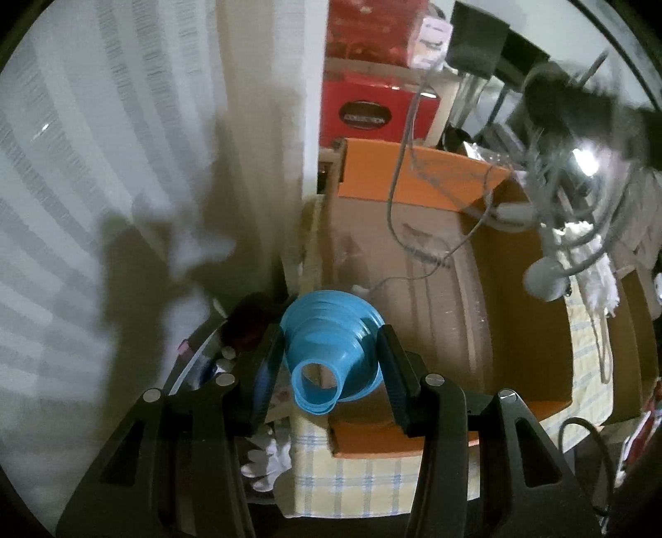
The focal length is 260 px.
Which is farther out, the blue funnel at (327,323) or the surface at (147,181)?
the surface at (147,181)
Which is farther out, the surface at (267,368) or the surface at (156,114)?
the surface at (156,114)
Which is farther out, the surface at (385,303) or the surface at (340,298)?
the surface at (385,303)
